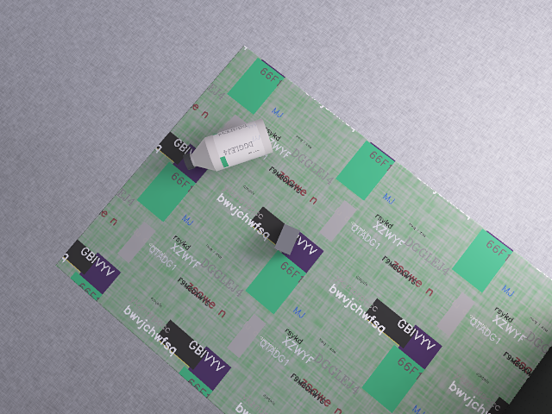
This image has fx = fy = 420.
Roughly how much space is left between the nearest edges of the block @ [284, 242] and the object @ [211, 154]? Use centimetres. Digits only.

14.0

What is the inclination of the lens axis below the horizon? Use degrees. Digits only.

83

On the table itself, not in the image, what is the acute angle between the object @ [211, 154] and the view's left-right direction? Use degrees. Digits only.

19

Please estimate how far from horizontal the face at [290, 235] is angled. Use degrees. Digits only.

0

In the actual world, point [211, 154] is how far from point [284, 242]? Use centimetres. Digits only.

21.3

